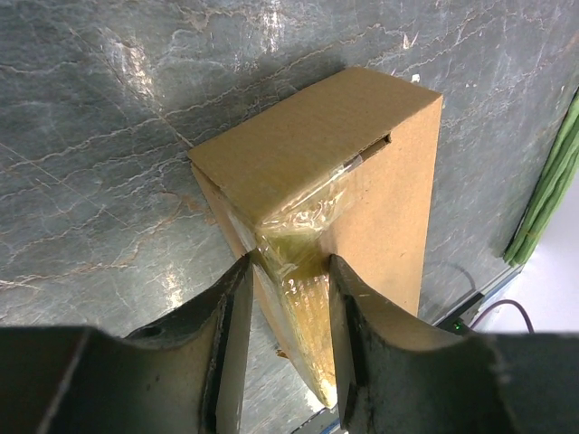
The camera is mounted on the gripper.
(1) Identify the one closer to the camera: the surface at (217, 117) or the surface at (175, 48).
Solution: the surface at (175, 48)
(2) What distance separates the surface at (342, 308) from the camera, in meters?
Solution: 0.092 m
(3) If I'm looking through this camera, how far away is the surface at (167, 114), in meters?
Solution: 0.128 m
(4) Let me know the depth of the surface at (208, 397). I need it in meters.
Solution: 0.067 m
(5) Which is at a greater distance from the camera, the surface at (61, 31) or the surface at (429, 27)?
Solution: the surface at (429, 27)
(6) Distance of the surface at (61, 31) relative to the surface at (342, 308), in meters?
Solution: 0.108 m
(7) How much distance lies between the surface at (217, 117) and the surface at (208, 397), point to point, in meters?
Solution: 0.105 m
